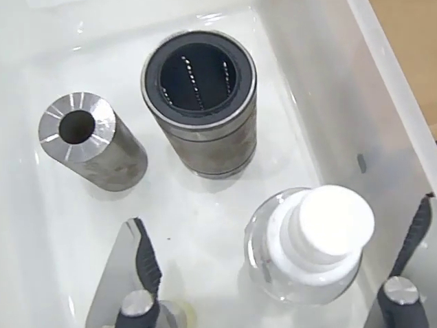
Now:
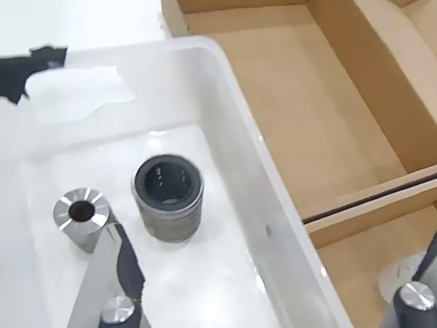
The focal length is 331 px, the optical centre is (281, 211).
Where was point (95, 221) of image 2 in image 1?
[95, 141]
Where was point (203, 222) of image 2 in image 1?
[260, 149]
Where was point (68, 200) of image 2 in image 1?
[59, 111]
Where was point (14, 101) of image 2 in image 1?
out of view
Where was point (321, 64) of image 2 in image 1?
out of view
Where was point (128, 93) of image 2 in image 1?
out of view
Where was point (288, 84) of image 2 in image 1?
out of view
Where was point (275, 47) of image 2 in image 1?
out of view
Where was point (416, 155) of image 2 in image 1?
out of view
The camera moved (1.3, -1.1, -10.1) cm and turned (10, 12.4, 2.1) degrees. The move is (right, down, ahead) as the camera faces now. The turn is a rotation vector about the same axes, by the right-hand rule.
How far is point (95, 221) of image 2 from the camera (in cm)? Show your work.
Match in image 1: (95, 141)
Lens distortion: small
Corrected for the turn = (95, 141) rotated by (-10, -12.4, -2.1) degrees = (-10, 203)
Parallax in x = -10 − 95 = -105 px
Pixels from centre = -10 − 281 = -291 px
Depth = (focal length × move right − pixels from centre × move ahead) ÷ parallax = (331 × 1.3 − (-291) × (-10.1)) ÷ (-105) = (430.3 − 2939.1) ÷ (-105) = -2508.8 ÷ (-105) = 23.9 cm
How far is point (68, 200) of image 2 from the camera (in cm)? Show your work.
Match in image 1: (59, 111)
Lens distortion: too large to triangulate
Depth ≈ 23.9 cm
